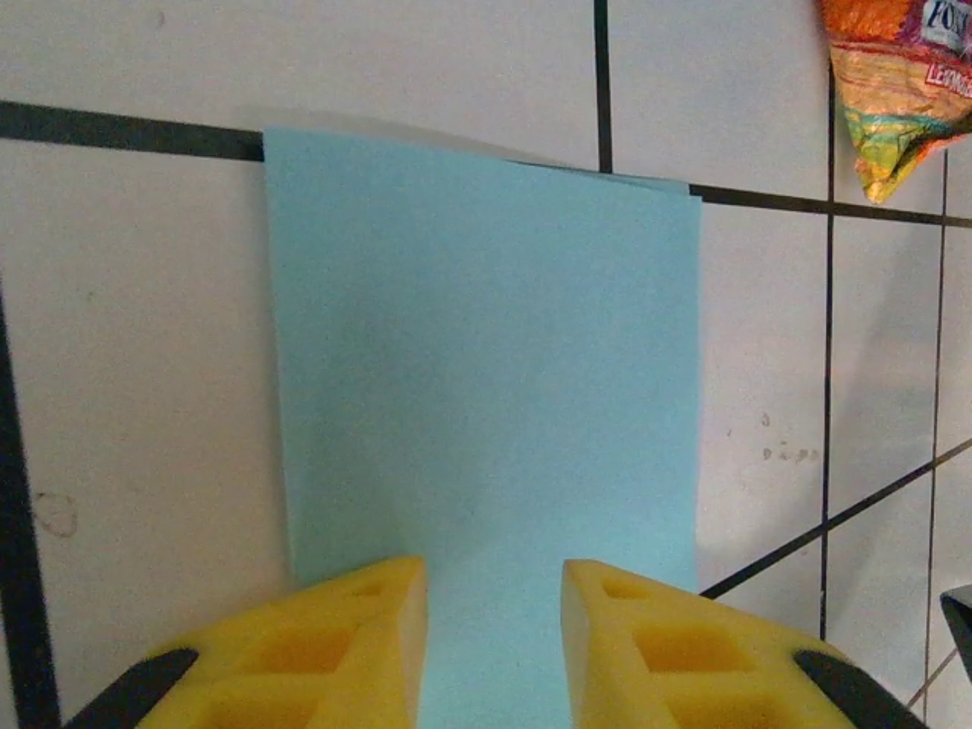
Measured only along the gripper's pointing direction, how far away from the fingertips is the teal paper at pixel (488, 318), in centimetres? 2.9 centimetres
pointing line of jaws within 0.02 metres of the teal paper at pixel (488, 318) No
